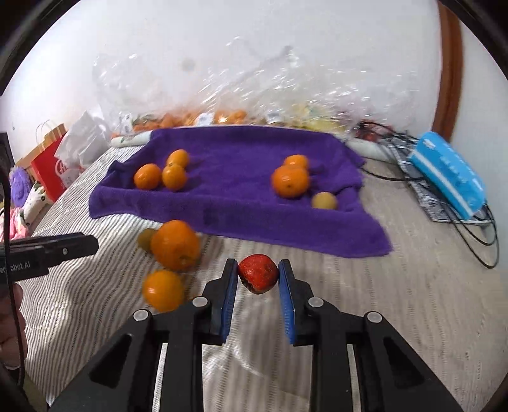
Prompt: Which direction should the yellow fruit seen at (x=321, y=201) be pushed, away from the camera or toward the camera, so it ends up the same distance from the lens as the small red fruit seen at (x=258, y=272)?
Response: toward the camera

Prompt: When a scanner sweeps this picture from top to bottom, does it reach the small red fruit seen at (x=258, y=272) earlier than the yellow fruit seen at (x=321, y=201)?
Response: no

